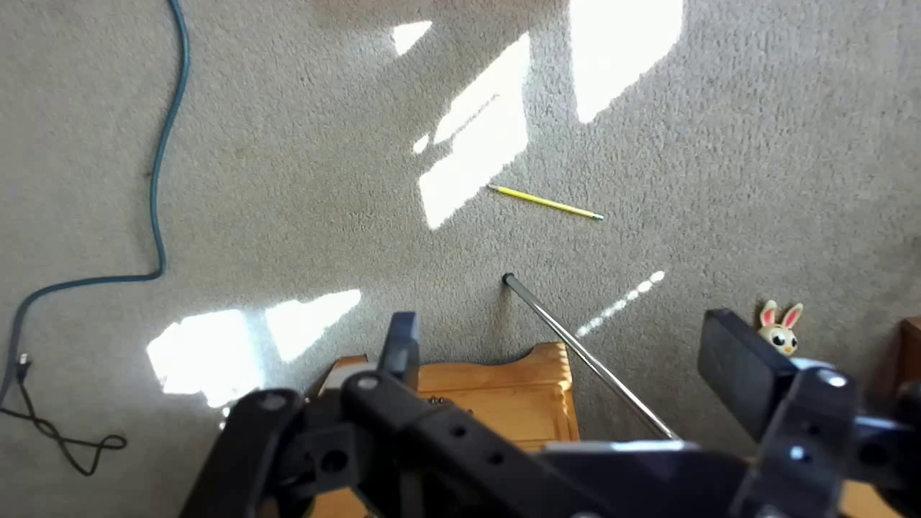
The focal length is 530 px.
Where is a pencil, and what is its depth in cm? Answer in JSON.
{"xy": [543, 201], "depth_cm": 74.9}
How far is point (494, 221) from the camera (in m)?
0.77
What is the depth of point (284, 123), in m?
0.75
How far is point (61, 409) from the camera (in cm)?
97.2
